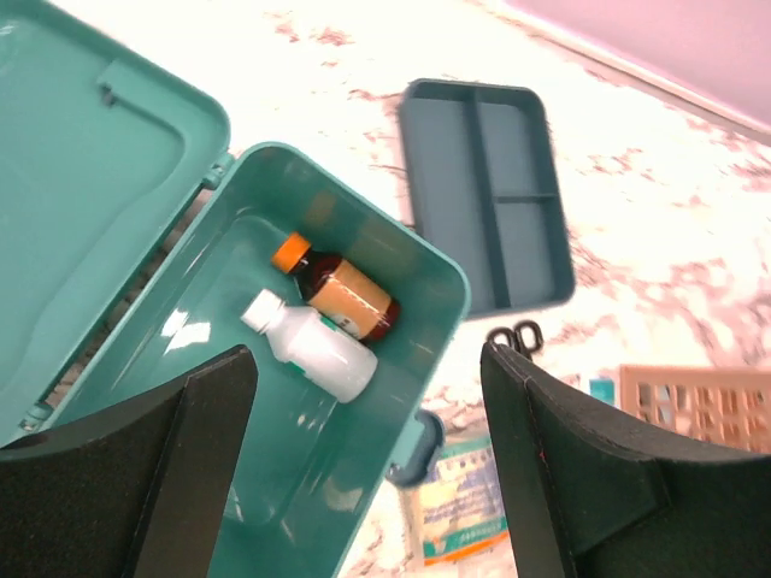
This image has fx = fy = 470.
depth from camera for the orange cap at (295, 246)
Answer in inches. 13 inches
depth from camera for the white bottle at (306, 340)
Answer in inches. 13 inches
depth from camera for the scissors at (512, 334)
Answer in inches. 18 inches
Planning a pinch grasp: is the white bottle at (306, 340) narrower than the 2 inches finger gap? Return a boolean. True
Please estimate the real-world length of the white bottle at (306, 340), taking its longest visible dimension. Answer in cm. 10 centimeters
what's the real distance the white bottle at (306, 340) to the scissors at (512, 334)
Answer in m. 0.21 meters
